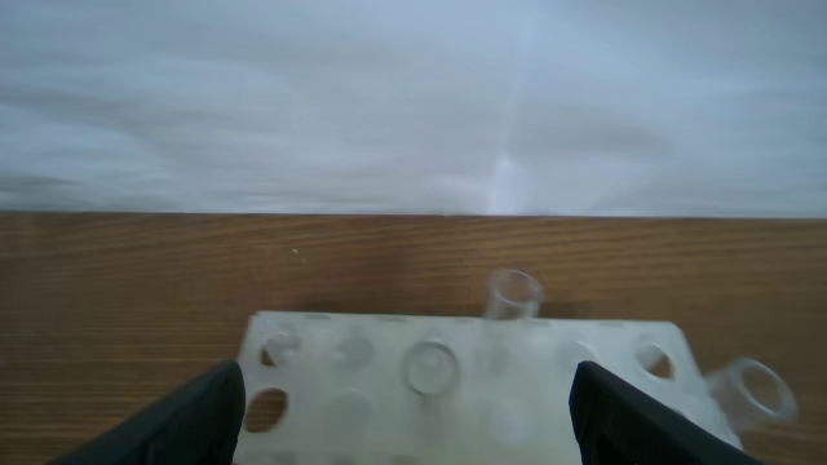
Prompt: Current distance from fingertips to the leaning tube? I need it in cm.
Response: 26.4

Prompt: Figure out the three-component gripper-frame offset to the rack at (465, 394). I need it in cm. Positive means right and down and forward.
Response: 2.2, 5.2, 4.6

